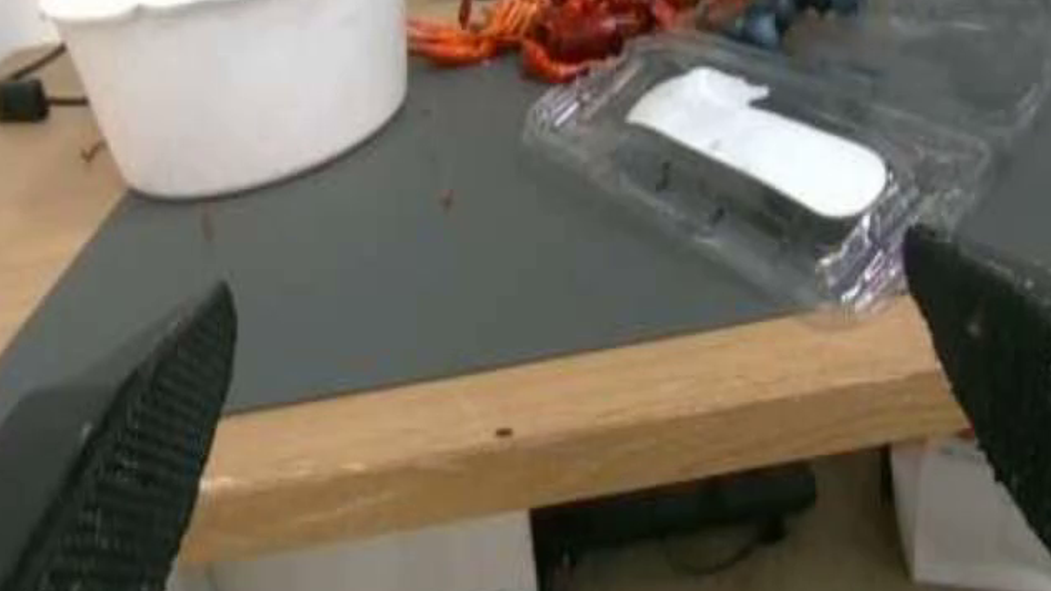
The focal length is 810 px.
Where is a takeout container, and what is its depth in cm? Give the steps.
Location: (239, 50)
Edge pixels: (90, 101), (404, 2)
Size in pixels = √((404 − 90)² + (101 − 2)²) = 329 px
Actual size ≈ 18.3 cm
Distance = focal length × actual size / size in pixels = 810 × 18.3 / 329 = 45.1 cm
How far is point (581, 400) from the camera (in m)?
0.275
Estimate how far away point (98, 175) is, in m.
0.526
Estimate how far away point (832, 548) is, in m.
1.212
